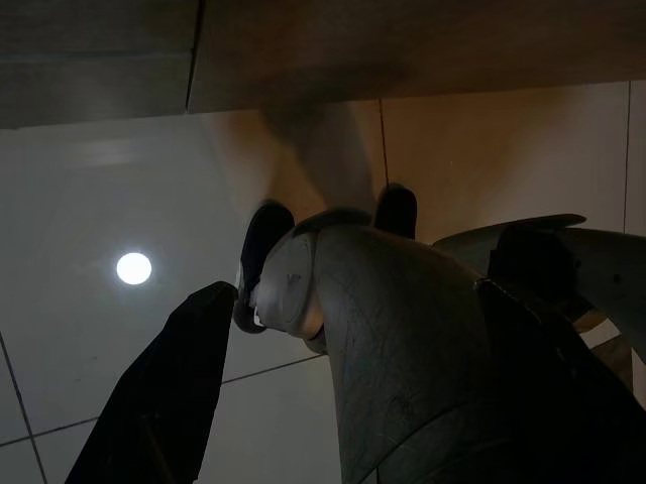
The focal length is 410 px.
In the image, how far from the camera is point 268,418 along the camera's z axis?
641 mm

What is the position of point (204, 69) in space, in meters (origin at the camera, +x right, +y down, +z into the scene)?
(-0.098, -0.134, 0.320)

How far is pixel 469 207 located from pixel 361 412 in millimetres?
611

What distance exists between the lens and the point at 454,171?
66.3cm

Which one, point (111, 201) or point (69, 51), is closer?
point (69, 51)

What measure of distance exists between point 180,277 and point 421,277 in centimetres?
48.9

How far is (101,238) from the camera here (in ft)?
1.77

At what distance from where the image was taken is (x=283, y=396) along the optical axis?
2.116 feet

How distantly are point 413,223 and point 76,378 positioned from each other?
0.53m

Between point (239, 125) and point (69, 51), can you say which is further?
point (239, 125)

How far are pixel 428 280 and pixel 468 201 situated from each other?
56.8 centimetres

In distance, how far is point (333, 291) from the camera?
18.8cm

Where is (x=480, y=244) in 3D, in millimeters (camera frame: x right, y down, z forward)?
(165, 5, 449)

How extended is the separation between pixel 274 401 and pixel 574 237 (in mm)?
492

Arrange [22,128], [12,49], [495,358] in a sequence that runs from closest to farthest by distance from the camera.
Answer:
[495,358]
[12,49]
[22,128]

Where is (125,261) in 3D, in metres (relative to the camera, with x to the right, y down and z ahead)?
(-0.277, 0.030, 0.553)

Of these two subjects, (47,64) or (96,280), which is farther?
(96,280)

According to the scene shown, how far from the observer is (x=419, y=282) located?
154 millimetres

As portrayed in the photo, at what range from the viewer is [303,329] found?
285mm

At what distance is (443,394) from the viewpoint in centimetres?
11.1

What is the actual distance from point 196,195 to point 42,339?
0.28 metres

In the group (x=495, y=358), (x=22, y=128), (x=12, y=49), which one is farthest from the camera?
(x=22, y=128)

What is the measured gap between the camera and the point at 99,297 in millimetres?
550
